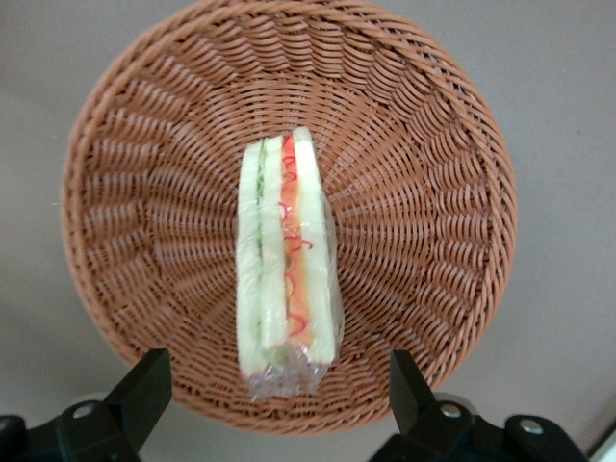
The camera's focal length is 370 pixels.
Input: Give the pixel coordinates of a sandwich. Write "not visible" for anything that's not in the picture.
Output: (286, 265)
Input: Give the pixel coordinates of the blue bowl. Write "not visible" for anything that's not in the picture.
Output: not visible
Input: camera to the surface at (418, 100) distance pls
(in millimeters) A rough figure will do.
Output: 234
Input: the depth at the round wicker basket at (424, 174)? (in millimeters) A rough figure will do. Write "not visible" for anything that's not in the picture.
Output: 267
